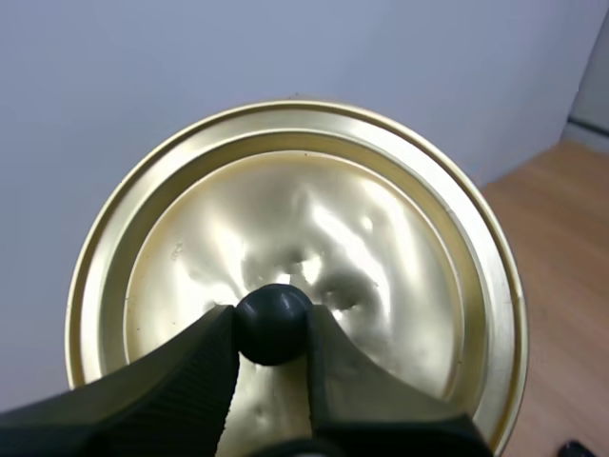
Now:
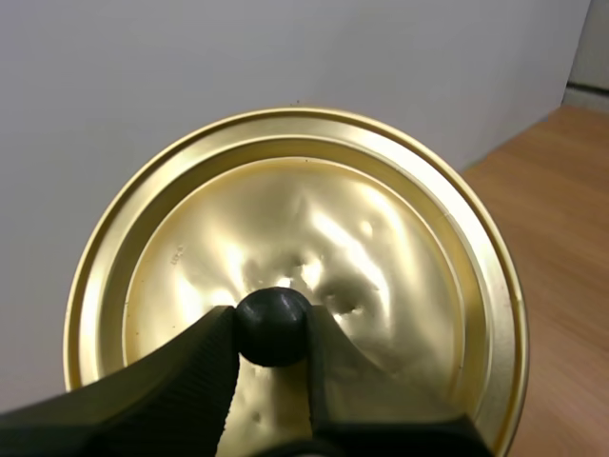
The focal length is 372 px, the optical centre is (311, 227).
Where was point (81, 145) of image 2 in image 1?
[63, 213]
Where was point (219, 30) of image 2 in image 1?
[202, 105]
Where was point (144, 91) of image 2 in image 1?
[125, 163]
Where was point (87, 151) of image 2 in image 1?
[69, 218]
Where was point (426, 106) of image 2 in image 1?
hidden
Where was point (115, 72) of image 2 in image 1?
[97, 149]
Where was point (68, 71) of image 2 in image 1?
[50, 151]
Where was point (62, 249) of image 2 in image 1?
[44, 303]
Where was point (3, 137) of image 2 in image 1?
out of view
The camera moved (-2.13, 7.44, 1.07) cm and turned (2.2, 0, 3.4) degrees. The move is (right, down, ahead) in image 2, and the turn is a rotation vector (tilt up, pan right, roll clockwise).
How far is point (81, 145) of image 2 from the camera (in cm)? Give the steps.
Match in image 1: (63, 213)
Lens distortion: small
Without the rotation = (63, 213) rotated by (-2.2, 0, -3.4) degrees = (63, 242)
Parallax in y = 242 − 145 = 97 px
Pixels from centre = 242 − 227 = 15 px
Depth = (focal length × move down − pixels from centre × move ahead) / parallax = (372 × 7.44 − 15 × 1.07) / 97 = (2767.68 − 16.05) / 97 = 2751.63 / 97 = 28.4 cm
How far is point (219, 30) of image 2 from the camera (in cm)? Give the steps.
Match in image 1: (202, 105)
Lens distortion: small
Without the rotation = (202, 105) rotated by (-2.2, 0, -3.4) degrees = (197, 127)
Parallax in y = 127 − 30 = 97 px
Pixels from centre = 127 − 227 = -100 px
Depth = (focal length × move down − pixels from centre × move ahead) / parallax = (372 × 7.44 − (-100) × 1.07) / 97 = (2767.68 − (-107)) / 97 = 2874.68 / 97 = 29.6 cm
